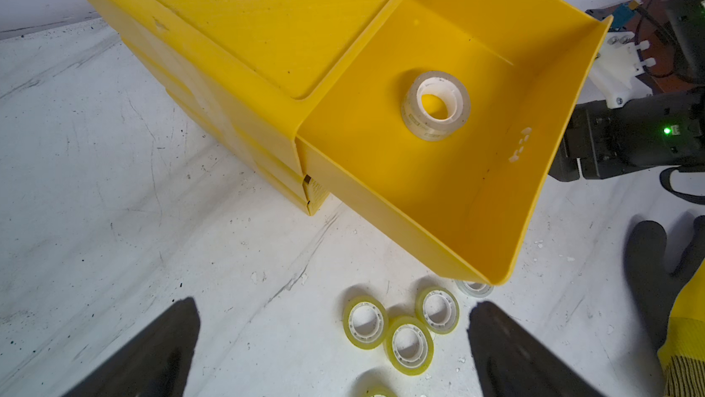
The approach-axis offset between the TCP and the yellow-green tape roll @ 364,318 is one hundred thirty-seven millimetres.
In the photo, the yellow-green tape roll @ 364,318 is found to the right of the gripper.
